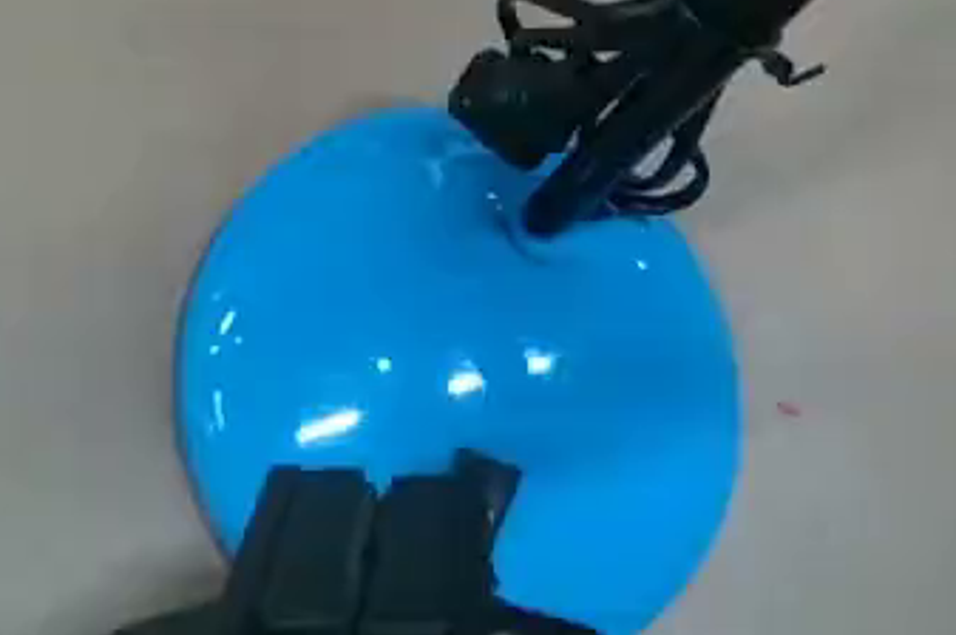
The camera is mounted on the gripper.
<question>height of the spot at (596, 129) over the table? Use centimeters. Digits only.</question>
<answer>7.1</answer>
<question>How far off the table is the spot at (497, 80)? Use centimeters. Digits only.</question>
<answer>6.1</answer>
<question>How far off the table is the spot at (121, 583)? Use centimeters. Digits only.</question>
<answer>0.0</answer>
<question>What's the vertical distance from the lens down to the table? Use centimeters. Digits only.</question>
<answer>25.6</answer>
